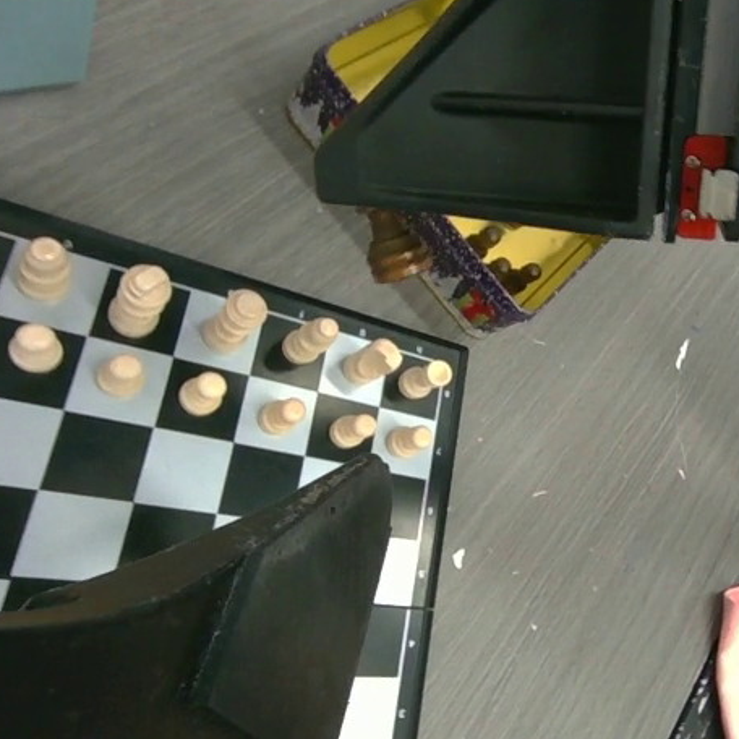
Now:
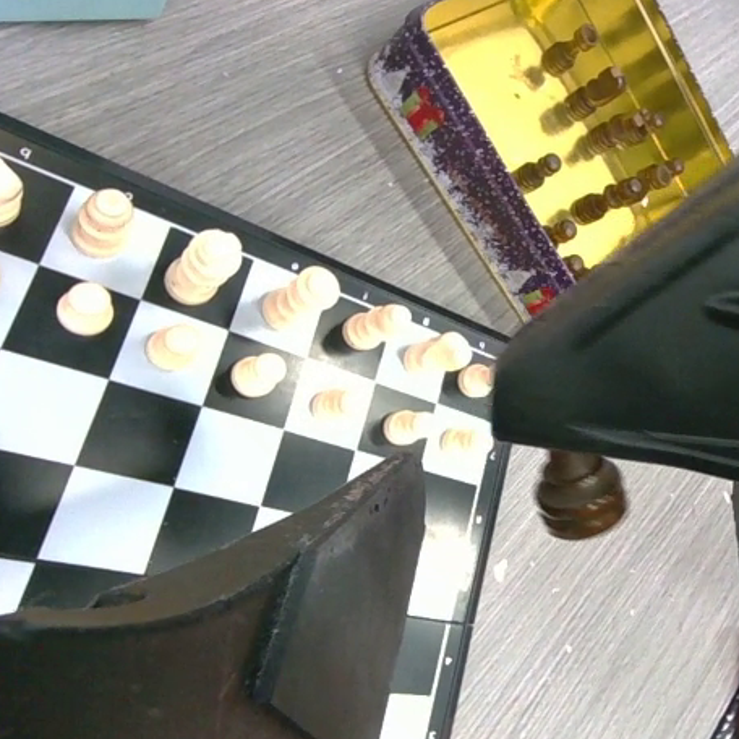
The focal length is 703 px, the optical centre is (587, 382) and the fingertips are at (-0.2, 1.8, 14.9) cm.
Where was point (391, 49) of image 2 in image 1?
[304, 86]
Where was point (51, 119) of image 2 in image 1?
out of view
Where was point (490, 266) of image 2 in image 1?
[423, 276]
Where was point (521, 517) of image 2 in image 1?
[474, 507]
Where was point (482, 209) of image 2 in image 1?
[406, 224]
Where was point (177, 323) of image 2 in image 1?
[122, 354]
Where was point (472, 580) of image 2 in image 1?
[429, 568]
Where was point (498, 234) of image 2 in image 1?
[425, 245]
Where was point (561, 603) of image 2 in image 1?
[523, 585]
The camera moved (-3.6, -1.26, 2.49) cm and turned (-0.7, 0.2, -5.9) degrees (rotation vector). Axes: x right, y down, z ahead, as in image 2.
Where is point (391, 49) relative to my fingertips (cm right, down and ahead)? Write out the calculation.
In image 1: (304, 86)
Lens distortion: small
Corrected for the turn = (304, 86) rotated by (0.7, -0.2, 5.9) degrees = (332, 48)
Shift in x = 332 - 391 = -59 px
Pixels from centre = 332 - 587 = -255 px
Depth = (focal length × move right - pixels from centre × move ahead) / shift = (703 × (-3.6) - (-255) × 2.49) / (-59) = (-2530.8 - (-634.95)) / (-59) = -1895.85 / (-59) = 32.1 cm
Right of the camera ≈ -9.1 cm
Down from the camera ≈ -15.4 cm
From the fingertips = (right, down, depth) - fingertips = (-9.1, -15.4, 32.1) - (-0.2, 1.8, 14.9) = (-8.9, -17.2, 17.2) cm
Between the fingers? no
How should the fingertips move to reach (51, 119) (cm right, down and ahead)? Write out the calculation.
In image 1: out of view, so can't triangulate
Depth by eye ≈ 25.9 cm
Right of the camera ≈ -20.1 cm
Down from the camera ≈ -9.8 cm
From the fingertips = (right, down, depth) - fingertips = (-20.1, -9.8, 25.9) - (-0.2, 1.8, 14.9) = (-19.9, -11.6, 11.0) cm
Between the fingers? no
